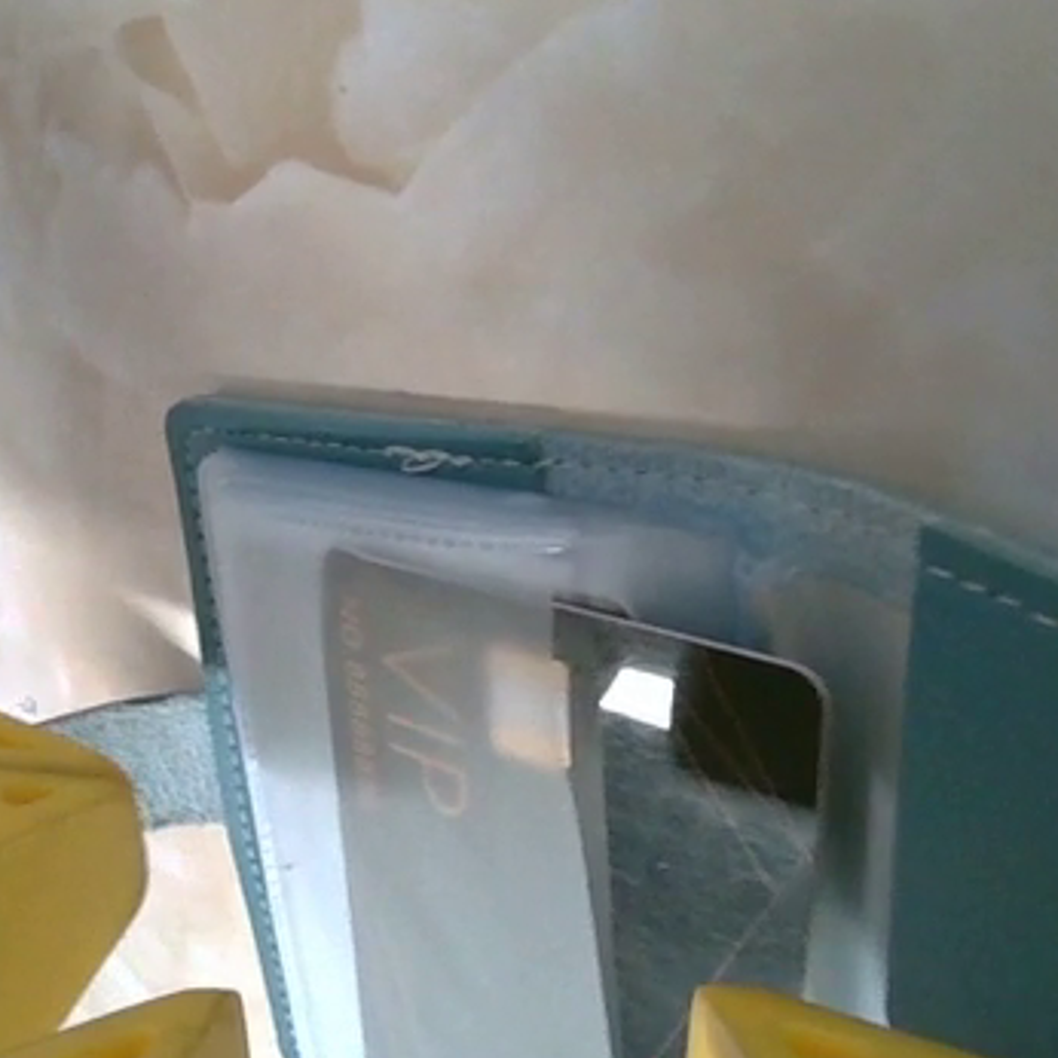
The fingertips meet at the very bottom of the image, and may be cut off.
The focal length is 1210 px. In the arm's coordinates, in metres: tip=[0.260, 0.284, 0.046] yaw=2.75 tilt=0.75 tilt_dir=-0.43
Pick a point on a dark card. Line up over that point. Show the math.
Dark card: at (738, 765)
Going straight down, the gripper lands at: (647, 900)
Offset right in the image ≈ 0.007 m
Offset up in the image ≈ 0.017 m
Image right, in the arm's axes = (cos(yaw), sin(yaw)) = (cos(2.75), sin(2.75)) = (-0.924, 0.382)
Image up, in the arm's axes = (-sin(yaw), cos(yaw)) = (-0.382, -0.924)
Move = offset right * image right + offset up * image up = 0.007 * (-0.924, 0.382) + 0.017 * (-0.382, -0.924) = (-0.013, -0.013) m
Target = tip + move = (0.260, 0.284) + (-0.013, -0.013) = (0.247, 0.271) m
Distance to move = sqrt((-0.013)^2 + (-0.013)^2) = 0.018 m
Lined up already (within 0.02 m)? 0.018 < 0.02, so yes
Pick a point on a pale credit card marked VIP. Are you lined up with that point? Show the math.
Pale credit card marked VIP: at (463, 980)
Going straight down, the gripper lands at: (647, 900)
Offset right in the image ≈ -0.022 m
Offset up in the image ≈ -0.023 m
Image right, in the arm's axes = (cos(yaw), sin(yaw)) = (cos(2.75), sin(2.75)) = (-0.924, 0.382)
Image up, in the arm's axes = (-sin(yaw), cos(yaw)) = (-0.382, -0.924)
Move = offset right * image right + offset up * image up = -0.022 * (-0.924, 0.382) + (-0.023) * (-0.382, -0.924) = (0.029, 0.013) m
Target = tip + move = (0.260, 0.284) + (0.029, 0.013) = (0.289, 0.297) m
Distance to move = sqrt(0.029^2 + 0.013^2) = 0.032 m
Lined up (within 0.02 m)? 0.032 >= 0.02, so no
